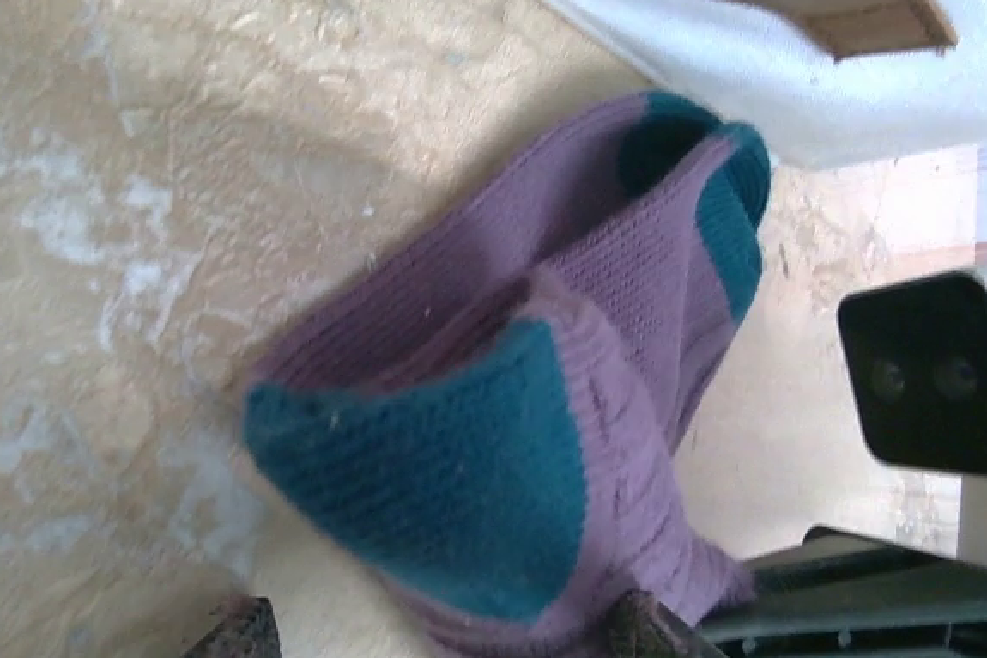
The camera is 8.9 cm above the floor.
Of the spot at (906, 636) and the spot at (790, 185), the spot at (790, 185) is lower.
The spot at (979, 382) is 6.7 cm above the floor.
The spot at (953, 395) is 6.2 cm above the floor.
